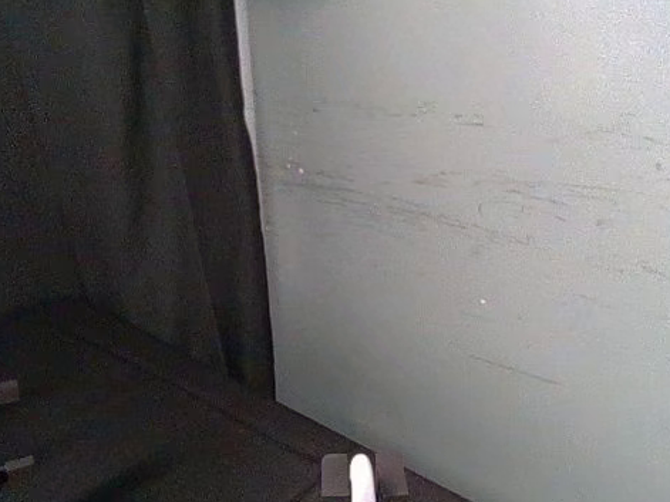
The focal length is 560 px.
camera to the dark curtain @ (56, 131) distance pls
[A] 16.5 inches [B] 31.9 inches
B
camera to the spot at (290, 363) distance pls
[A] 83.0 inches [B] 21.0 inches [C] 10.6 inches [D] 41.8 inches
D
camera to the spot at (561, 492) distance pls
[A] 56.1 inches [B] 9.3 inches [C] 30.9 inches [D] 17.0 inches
C
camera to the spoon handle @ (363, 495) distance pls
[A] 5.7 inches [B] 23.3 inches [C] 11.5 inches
A
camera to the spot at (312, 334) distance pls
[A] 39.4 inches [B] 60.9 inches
A
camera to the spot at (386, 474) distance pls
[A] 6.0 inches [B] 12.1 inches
A
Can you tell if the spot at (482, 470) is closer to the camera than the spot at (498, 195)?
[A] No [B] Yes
A
